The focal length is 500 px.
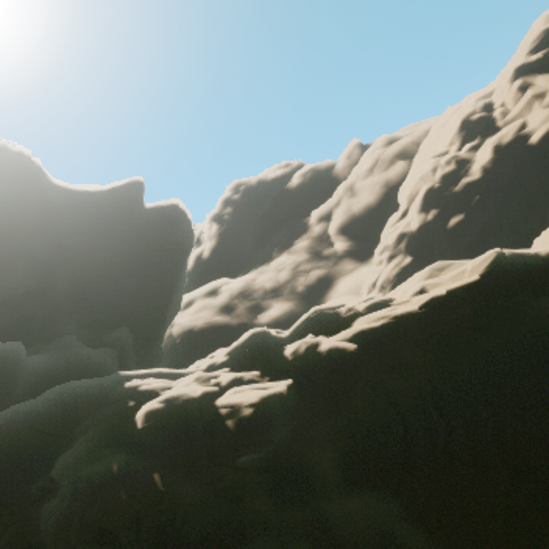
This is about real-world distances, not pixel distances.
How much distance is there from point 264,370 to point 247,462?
3.45m

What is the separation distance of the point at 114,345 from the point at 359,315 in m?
22.7

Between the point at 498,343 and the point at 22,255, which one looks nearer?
the point at 498,343

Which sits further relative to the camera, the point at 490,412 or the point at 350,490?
the point at 490,412

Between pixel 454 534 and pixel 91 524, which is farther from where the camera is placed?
pixel 454 534

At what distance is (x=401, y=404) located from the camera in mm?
16806

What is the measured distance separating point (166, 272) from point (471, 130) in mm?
41999

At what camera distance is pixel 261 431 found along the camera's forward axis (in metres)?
13.0

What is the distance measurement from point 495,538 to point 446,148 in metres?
61.8

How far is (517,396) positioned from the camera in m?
15.9

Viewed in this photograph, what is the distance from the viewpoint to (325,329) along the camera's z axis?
18334mm

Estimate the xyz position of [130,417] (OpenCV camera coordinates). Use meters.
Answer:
(-4.30, 4.26, 13.97)

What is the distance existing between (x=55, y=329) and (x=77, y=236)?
11575 mm

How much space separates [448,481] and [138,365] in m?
34.2

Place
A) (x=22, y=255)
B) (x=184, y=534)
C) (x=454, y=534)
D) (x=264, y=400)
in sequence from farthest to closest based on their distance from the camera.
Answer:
1. (x=22, y=255)
2. (x=454, y=534)
3. (x=264, y=400)
4. (x=184, y=534)

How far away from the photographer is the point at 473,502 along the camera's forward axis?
14.9m

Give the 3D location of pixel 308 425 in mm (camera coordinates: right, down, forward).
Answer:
(984, 4639, 15076)

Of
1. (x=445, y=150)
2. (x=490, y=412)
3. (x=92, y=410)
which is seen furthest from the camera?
(x=445, y=150)

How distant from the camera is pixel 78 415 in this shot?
49.4ft

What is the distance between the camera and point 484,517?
14.6 m

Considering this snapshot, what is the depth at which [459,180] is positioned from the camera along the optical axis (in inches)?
2539

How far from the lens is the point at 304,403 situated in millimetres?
15293

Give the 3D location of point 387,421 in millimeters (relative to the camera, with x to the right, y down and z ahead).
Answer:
(3641, 4950, 16769)
